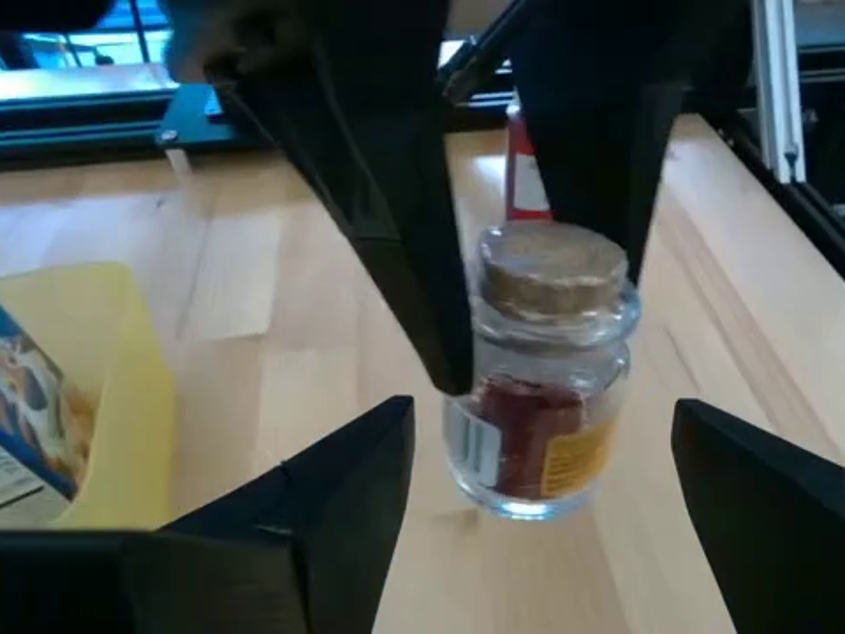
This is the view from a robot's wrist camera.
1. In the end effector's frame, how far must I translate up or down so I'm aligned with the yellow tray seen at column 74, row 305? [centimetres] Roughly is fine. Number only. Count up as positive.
-2
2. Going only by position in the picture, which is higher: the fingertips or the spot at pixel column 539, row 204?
the spot at pixel column 539, row 204
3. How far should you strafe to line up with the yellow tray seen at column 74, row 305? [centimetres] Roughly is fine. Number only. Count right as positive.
-19
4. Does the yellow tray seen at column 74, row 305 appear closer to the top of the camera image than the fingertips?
yes
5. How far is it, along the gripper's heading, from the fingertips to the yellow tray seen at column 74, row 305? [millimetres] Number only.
134
